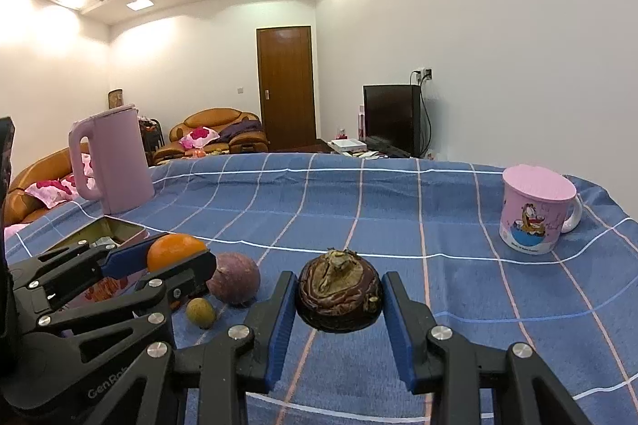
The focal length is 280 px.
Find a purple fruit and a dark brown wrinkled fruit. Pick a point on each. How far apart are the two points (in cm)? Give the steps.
Purple fruit: at (234, 282), depth: about 21.8 cm
Dark brown wrinkled fruit: at (340, 288), depth: about 10.6 cm
Offset in the image plane: about 9.3 cm
Depth offset = 21.8 - 10.6 = 11.2 cm
Straight-line distance = sqrt(offset in the image plane^2 + depth offset^2) = sqrt(9.3^2 + 11.2^2) = 14.6 cm
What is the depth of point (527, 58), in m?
0.810
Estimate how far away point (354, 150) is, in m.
2.194
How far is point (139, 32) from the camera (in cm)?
299.1
